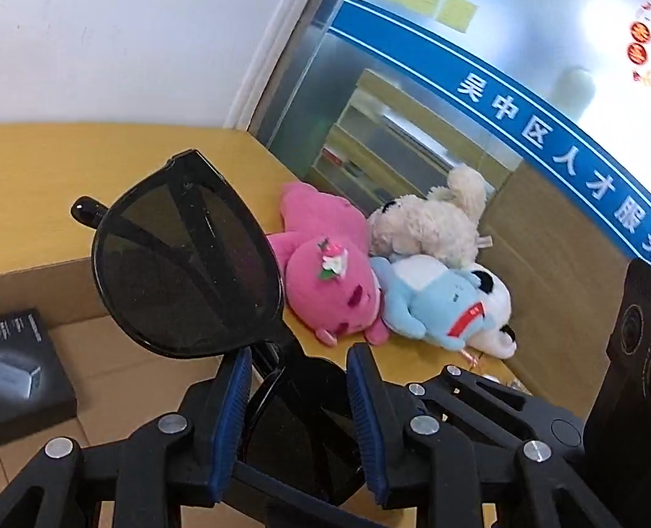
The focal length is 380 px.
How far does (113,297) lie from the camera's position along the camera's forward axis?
0.106m

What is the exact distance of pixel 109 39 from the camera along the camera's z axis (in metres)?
0.532

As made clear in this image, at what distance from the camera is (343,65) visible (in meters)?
0.824

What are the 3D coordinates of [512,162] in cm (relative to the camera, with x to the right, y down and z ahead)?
(35.9, -18.8, 64.4)

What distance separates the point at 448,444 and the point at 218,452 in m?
0.049

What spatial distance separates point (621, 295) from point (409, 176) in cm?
51.0

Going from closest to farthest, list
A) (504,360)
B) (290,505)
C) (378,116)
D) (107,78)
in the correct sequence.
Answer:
(290,505), (107,78), (504,360), (378,116)

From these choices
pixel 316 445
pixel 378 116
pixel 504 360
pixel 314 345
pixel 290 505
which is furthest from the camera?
pixel 378 116

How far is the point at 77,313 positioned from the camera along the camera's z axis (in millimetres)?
328

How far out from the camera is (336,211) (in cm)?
59.7

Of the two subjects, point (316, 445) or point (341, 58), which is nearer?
point (316, 445)

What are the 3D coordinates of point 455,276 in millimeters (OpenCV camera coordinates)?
(204, 20, 573)

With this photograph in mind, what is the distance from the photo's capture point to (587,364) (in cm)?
61.5

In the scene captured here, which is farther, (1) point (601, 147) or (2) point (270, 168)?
(2) point (270, 168)

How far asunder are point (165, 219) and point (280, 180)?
739mm

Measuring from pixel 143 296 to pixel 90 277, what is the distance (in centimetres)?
26.9

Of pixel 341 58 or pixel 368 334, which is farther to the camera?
pixel 341 58

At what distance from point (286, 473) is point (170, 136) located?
774 millimetres

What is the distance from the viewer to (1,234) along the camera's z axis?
347 millimetres

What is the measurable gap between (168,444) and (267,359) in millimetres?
61

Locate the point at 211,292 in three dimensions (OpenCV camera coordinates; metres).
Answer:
(-0.033, 0.008, 0.108)

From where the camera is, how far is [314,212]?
1.939ft

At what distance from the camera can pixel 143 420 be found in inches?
11.88
